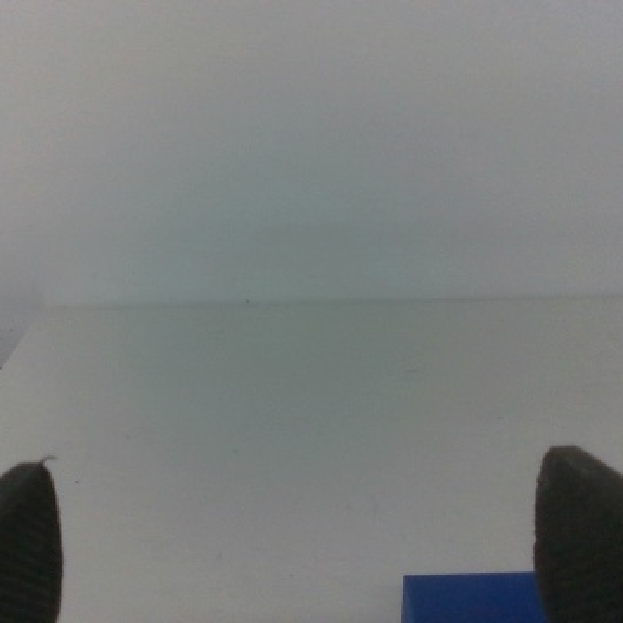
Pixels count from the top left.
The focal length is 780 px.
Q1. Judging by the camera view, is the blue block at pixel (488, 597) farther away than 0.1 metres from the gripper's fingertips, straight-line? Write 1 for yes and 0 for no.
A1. 1

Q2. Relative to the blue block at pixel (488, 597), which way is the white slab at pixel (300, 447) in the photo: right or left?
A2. left

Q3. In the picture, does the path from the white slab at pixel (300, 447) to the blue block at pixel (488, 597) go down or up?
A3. down

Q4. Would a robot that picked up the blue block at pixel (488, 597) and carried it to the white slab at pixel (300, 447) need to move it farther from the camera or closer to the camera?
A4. farther

